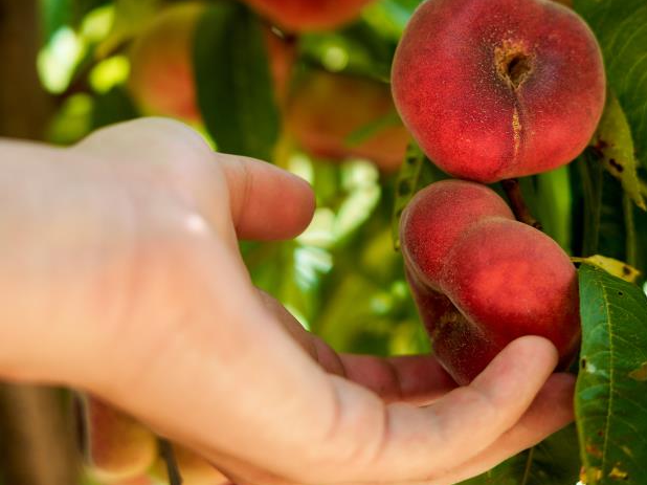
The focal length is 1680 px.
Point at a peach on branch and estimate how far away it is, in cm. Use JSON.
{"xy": [497, 81], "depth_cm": 54.0}
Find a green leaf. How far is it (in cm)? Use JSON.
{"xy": [621, 415], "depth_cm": 46.4}
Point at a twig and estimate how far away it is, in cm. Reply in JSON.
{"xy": [173, 476], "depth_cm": 59.3}
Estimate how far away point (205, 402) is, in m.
0.432
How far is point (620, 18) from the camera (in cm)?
57.7
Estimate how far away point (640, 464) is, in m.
0.460
